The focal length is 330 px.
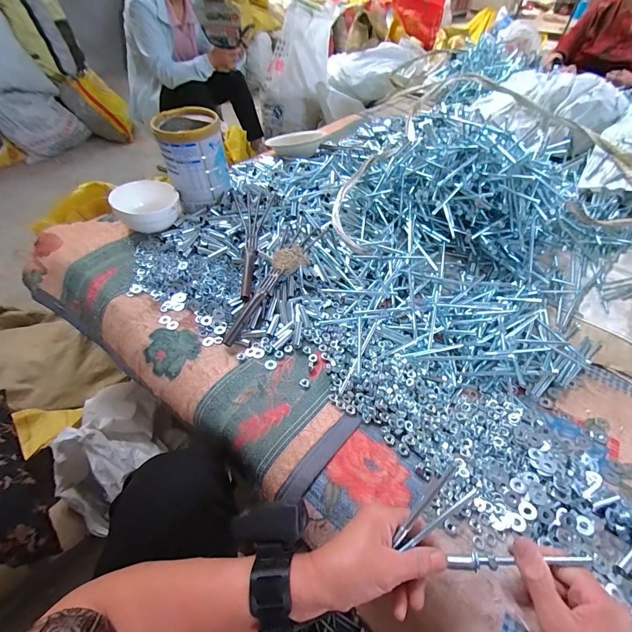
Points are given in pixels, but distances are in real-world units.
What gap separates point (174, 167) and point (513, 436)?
760 millimetres

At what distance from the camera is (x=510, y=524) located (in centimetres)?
38.8

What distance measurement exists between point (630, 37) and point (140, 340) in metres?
2.333

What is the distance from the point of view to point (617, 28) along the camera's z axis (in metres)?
1.483

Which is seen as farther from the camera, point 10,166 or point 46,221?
point 10,166

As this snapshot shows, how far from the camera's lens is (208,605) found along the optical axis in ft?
0.913

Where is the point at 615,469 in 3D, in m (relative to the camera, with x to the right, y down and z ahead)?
(0.401, 0.206, 0.440)

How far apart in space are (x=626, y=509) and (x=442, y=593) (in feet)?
0.842

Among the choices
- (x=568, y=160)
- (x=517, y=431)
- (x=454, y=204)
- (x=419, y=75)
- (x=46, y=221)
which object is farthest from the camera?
(x=419, y=75)

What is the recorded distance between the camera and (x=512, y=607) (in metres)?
0.338

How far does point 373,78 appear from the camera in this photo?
5.493ft

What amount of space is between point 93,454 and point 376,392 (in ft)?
1.923

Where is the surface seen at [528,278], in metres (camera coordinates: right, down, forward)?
(0.404, -0.071, 0.624)

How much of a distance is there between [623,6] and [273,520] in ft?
7.710

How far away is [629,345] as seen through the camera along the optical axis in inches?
23.14

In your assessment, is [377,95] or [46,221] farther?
[377,95]

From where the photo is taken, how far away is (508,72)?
4.127 ft

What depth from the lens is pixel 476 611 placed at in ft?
1.097

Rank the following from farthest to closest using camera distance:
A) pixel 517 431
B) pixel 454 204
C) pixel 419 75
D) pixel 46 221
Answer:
pixel 419 75 → pixel 46 221 → pixel 454 204 → pixel 517 431

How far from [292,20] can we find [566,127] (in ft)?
4.064

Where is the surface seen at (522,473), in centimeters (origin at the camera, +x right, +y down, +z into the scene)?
(26.7, 20.3, 42.3)

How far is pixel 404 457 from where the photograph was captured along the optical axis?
437 mm

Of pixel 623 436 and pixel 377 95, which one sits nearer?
pixel 623 436
